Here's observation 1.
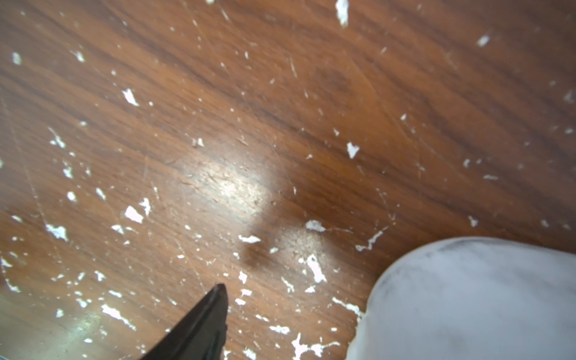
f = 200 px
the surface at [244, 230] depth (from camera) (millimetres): 101
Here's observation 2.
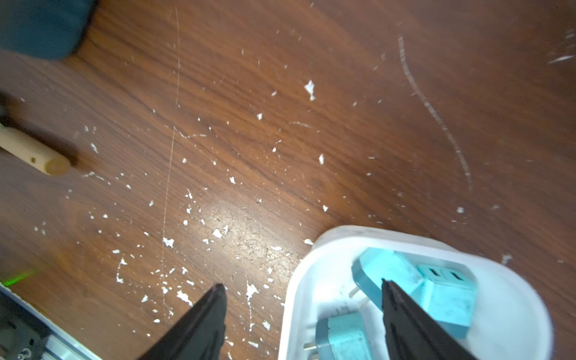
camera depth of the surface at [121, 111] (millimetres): 224
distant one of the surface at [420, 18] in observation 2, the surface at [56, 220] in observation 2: surface at [56, 220] in observation 2
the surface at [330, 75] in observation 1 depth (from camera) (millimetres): 73
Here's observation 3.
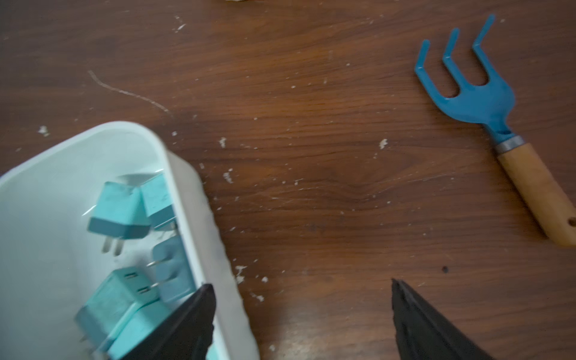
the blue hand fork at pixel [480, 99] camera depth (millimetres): 191
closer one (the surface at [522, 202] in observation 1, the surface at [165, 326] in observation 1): surface at [522, 202] in observation 1
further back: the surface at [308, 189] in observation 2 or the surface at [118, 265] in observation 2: surface at [118, 265] in observation 2
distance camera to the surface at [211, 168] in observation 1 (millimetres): 93
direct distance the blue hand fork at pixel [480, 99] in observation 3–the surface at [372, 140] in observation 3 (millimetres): 105
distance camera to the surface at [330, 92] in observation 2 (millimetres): 186
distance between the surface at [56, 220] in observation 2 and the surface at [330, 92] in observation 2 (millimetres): 360
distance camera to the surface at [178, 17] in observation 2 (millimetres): 203
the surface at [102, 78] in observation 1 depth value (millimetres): 87
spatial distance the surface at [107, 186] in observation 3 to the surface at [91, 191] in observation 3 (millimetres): 17
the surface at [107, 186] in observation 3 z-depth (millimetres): 191
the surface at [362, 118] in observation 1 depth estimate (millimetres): 76
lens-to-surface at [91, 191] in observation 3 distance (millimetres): 193
